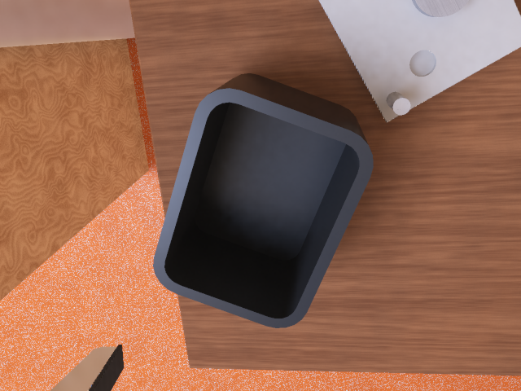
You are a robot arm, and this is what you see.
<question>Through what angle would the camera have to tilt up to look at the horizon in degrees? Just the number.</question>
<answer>68</answer>
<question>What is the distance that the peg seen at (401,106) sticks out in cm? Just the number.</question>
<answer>2.9</answer>
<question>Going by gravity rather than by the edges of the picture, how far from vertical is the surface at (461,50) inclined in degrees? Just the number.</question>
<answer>90</answer>
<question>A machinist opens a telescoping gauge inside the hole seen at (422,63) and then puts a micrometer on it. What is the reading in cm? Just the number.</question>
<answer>1.8</answer>
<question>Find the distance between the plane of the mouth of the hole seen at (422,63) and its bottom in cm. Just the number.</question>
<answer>0.4</answer>
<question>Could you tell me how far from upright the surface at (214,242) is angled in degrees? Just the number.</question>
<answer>0</answer>
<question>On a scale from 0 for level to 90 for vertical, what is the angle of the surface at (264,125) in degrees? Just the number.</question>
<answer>0</answer>
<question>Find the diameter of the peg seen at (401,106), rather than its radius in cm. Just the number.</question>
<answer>1.1</answer>
